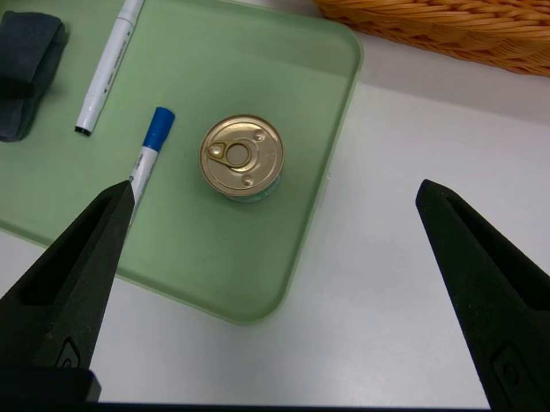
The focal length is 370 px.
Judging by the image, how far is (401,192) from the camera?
310 millimetres

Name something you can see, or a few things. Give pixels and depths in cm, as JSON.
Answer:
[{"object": "gold-lidded tin can", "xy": [241, 154], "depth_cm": 28.7}]

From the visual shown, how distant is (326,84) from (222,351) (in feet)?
0.796

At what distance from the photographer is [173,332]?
11.82 inches

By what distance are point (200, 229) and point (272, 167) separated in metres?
0.084

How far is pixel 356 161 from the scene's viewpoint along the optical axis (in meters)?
0.317

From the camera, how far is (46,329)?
0.063 m

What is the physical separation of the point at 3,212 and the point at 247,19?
294 mm

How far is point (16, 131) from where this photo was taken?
1.035ft

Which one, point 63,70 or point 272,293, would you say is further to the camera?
point 63,70

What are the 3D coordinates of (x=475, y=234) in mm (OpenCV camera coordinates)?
(50, 7, 98)

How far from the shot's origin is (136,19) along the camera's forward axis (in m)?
0.352

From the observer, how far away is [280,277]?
0.303 meters

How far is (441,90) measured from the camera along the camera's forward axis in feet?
1.061

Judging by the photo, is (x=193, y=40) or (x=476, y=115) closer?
(x=476, y=115)

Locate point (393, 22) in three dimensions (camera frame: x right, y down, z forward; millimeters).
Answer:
(91, -142, 295)

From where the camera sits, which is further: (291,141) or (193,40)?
(193,40)

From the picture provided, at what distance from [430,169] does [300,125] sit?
0.112 metres
